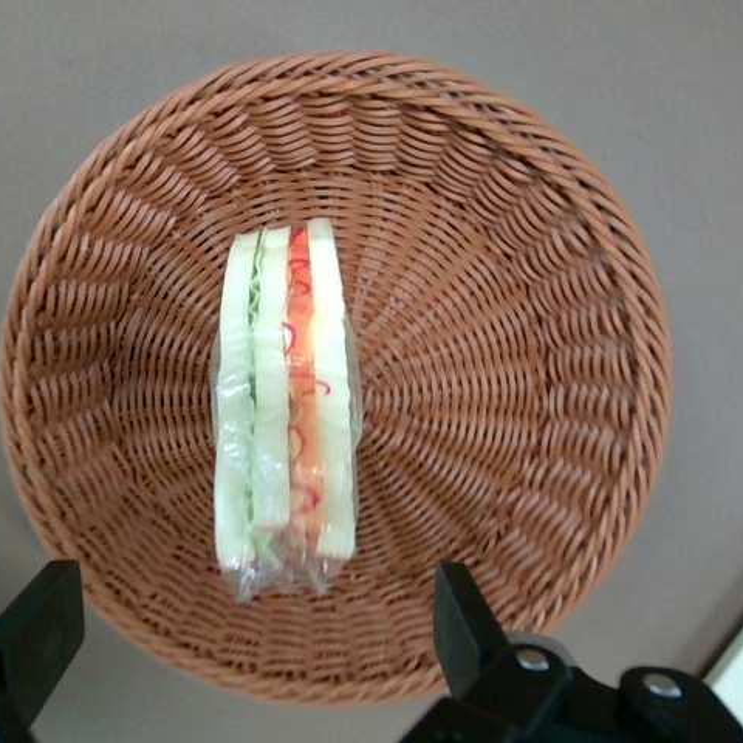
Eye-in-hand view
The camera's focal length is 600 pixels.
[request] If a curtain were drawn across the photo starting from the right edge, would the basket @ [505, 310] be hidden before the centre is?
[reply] yes
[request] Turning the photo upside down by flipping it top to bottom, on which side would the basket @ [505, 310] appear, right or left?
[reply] right
